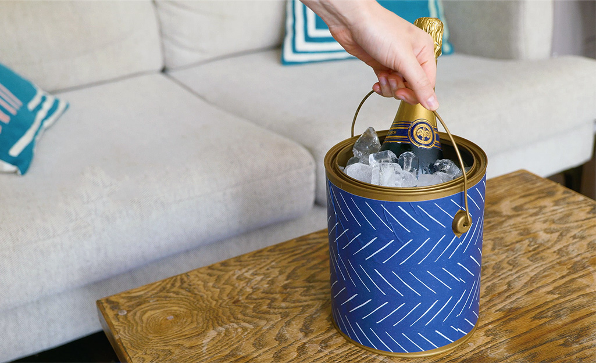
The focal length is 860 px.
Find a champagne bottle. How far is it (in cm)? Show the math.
Pixel: (418, 117)
Opposite edges: (419, 171), (432, 18)
Apparent size = √((432 - 419)² + (171 - 18)²) = 154 px
Actual size ≈ 17.3 cm
Depth = focal length · actual size / apparent size = 860 · 17.3 / 154 = 96.6 cm
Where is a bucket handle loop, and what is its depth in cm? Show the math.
Pixel: (460, 215)
Opposite edges: (373, 91), (471, 225)
Apparent size = √((471 - 373)² + (225 - 91)²) = 166 px
Actual size ≈ 16.1 cm
Depth = focal length · actual size / apparent size = 860 · 16.1 / 166 = 83.4 cm
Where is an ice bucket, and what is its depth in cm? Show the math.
Pixel: (405, 256)
Opposite edges: (400, 356), (437, 115)
Apparent size = √((437 - 400)² + (356 - 115)²) = 244 px
Actual size ≈ 24.4 cm
Depth = focal length · actual size / apparent size = 860 · 24.4 / 244 = 86.0 cm
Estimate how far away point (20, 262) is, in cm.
116.9
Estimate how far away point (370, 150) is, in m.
0.924
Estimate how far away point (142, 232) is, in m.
1.262
